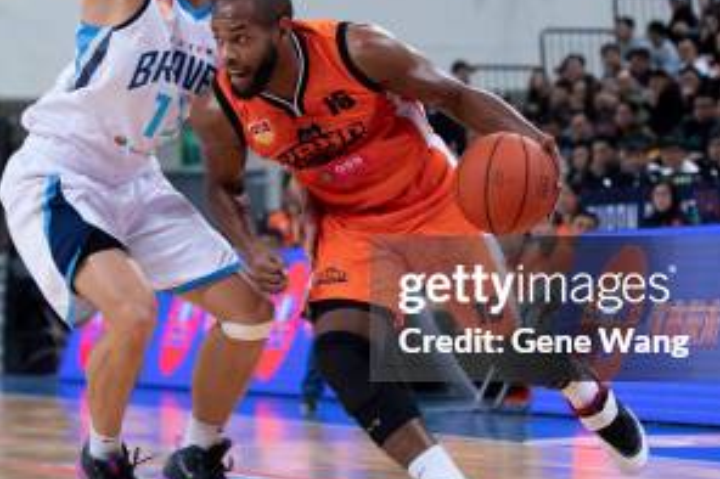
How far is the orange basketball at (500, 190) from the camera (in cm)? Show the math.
Edges: (453, 182), (560, 182)
Real size ≈ 31.1 cm
Size in pixels = 560 − 453 = 107 px
Focal length ≈ 2180 px
Depth = focal length × real size / size in pixels = 2180 × 31.1 / 107 = 633.6 cm
